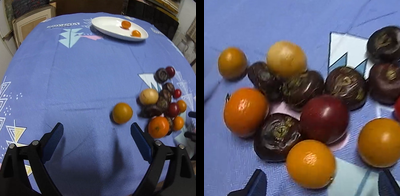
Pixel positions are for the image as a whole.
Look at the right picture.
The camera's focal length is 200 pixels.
| width of the orange fruit at pixel 311,164 | 1.4 in |
| distance camera to the orange fruit at pixel 311,164 | 5.3 in |
